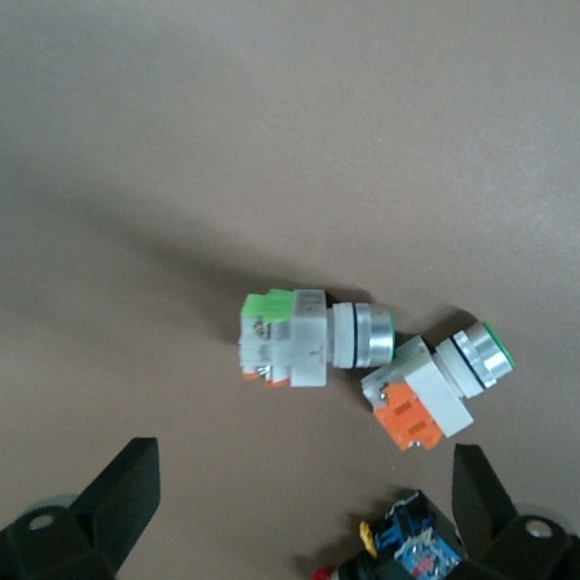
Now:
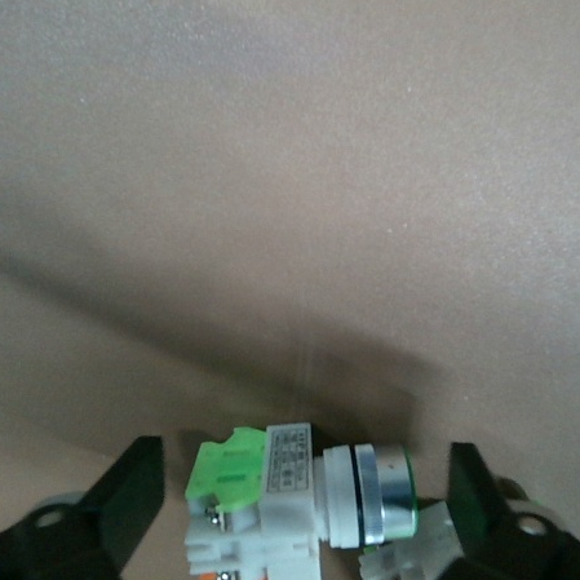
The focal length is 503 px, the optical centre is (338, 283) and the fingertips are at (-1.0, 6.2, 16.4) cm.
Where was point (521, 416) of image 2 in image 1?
[469, 281]
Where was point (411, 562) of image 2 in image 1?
[395, 371]
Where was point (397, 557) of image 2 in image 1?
[386, 371]
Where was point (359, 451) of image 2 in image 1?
[358, 306]
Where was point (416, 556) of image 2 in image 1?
[398, 367]
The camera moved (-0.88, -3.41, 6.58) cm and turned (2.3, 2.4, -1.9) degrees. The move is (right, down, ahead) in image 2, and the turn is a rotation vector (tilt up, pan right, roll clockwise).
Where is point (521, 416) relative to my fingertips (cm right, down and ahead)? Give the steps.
Match in image 1: (469, 281)
Lens distortion: small
With the camera's turn undone = (469, 281) rotated by (-2.3, -2.4, 1.9) degrees = (446, 305)
Disparity in y = 305 − 416 = -111 px
Pixels from centre = 305 − 283 = 22 px
Depth = (focal length × move down − pixels from centre × move ahead) ÷ disparity = (503 × (-3.41) − 22 × 6.58) ÷ (-111) = (-1715.23 − 144.76) ÷ (-111) = -1859.99 ÷ (-111) = 16.8 cm
Right of the camera = (x − centre x) × depth ÷ focal length = (521 − 338) × 16.8 ÷ 503 = 6.1 cm
Down from the camera = (y − centre y) × depth ÷ focal length = (416 − 283) × 16.8 ÷ 503 = 4.4 cm
From the fingertips = (right, down, depth) − fingertips = (6.1, 4.4, 16.8) − (-1.0, 6.2, 16.4) = (7.1, -1.8, 0.4) cm
Would closing now pinch that exact spot? no
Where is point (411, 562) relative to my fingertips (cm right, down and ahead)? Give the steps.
Match in image 1: (395, 371)
Lens distortion: small
With the camera's turn undone = (395, 371) rotated by (-2.3, -2.4, 1.9) degrees = (371, 393)
Disparity in y = 393 − 562 = -169 px
Pixels from centre = 393 − 283 = 110 px
Depth = (focal length × move down − pixels from centre × move ahead) ÷ disparity = (503 × (-3.41) − 110 × 6.58) ÷ (-169) = (-1715.23 − 723.8) ÷ (-169) = -2439.03 ÷ (-169) = 14.4 cm
Right of the camera = (x − centre x) × depth ÷ focal length = (411 − 338) × 14.4 ÷ 503 = 2.1 cm
Down from the camera = (y − centre y) × depth ÷ focal length = (562 − 283) × 14.4 ÷ 503 = 8.0 cm
From the fingertips = (right, down, depth) − fingertips = (2.1, 8.0, 14.4) − (-1.0, 6.2, 16.4) = (3.1, 1.8, -2.0) cm
Would closing now pinch that exact spot? maybe
